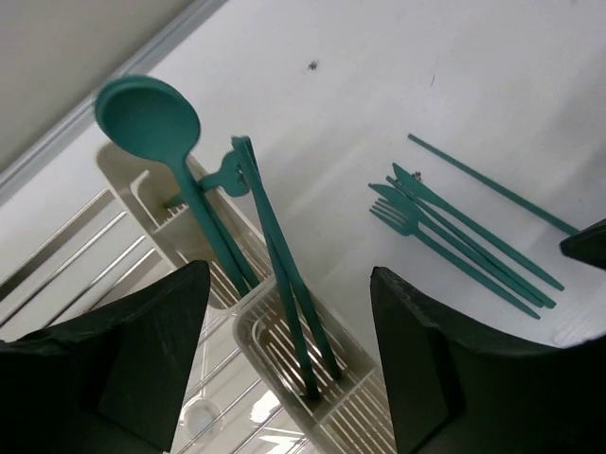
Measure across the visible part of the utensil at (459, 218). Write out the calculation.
Physical size: about 18.1 cm
Edge pixels: (395, 172), (559, 290)
Size in the image = sqrt((559 - 395)^2 + (290 - 172)^2) = 202 px
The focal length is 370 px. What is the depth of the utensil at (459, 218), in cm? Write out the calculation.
Distance from the camera = focal length * physical size / size in the image = 370 * 18.1 / 202 = 33.2 cm
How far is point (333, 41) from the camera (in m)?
0.415
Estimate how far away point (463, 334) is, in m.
0.078
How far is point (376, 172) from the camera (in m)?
0.376
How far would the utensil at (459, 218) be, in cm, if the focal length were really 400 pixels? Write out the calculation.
Distance from the camera = focal length * physical size / size in the image = 400 * 18.1 / 202 = 35.8 cm
